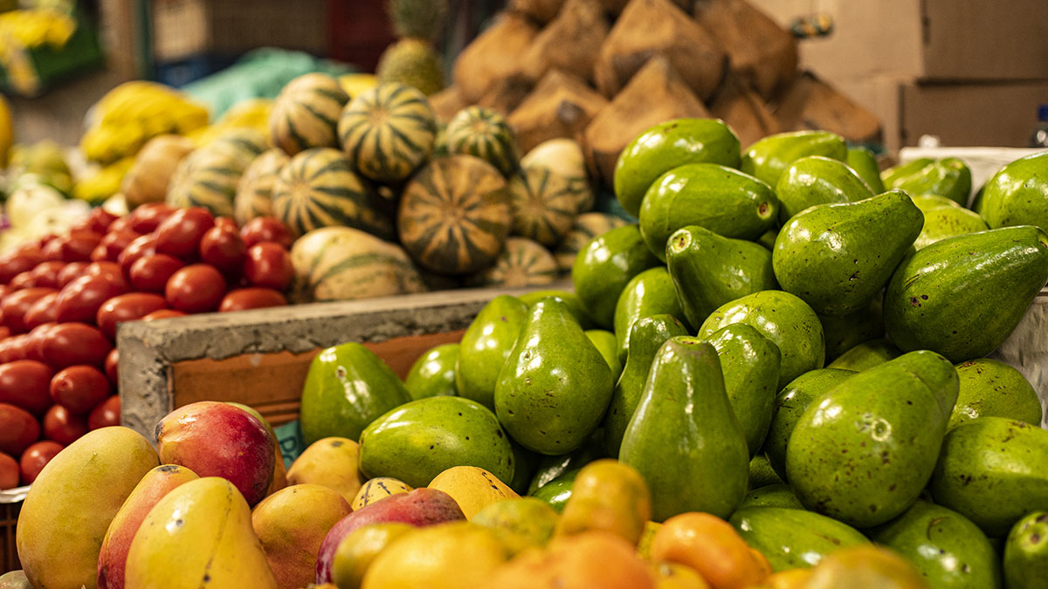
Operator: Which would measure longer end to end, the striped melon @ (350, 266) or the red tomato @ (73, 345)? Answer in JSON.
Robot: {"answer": "striped melon"}
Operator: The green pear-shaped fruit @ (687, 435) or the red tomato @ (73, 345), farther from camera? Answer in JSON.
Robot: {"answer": "red tomato"}
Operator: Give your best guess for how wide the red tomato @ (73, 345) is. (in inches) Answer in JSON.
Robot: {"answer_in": 1.8}
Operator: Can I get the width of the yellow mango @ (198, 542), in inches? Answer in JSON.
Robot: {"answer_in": 3.4}
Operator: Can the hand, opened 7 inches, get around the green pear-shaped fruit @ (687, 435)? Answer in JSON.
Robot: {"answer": true}
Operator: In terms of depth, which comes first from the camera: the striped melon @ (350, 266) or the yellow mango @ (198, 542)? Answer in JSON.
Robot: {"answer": "yellow mango"}
